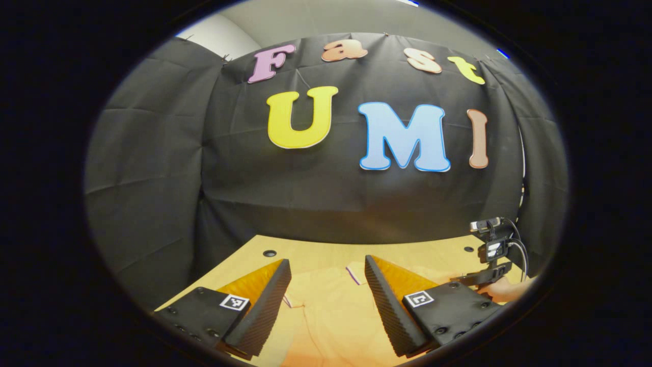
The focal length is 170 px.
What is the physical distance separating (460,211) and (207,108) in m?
1.690

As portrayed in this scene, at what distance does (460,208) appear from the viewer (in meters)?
0.607

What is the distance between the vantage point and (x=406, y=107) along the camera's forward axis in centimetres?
60.4

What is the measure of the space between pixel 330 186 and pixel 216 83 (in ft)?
3.929

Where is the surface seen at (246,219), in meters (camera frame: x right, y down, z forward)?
(-0.441, 0.200, 0.808)

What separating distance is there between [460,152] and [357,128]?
0.513 m

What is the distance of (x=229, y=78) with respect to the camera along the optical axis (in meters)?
0.731

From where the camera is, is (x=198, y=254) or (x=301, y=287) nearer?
(x=301, y=287)

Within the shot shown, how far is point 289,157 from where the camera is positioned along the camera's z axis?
72.2 centimetres

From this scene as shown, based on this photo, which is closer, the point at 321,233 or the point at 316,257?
the point at 316,257

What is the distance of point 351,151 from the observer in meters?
0.676

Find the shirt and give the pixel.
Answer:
(326, 316)

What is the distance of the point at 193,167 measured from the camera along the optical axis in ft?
2.592

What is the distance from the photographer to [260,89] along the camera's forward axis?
71.9cm

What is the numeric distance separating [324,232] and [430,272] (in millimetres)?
514

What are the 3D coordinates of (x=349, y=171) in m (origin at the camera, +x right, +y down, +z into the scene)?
(0.099, -0.083, 0.687)

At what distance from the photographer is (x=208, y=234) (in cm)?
86.3

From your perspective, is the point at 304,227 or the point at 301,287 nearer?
the point at 301,287
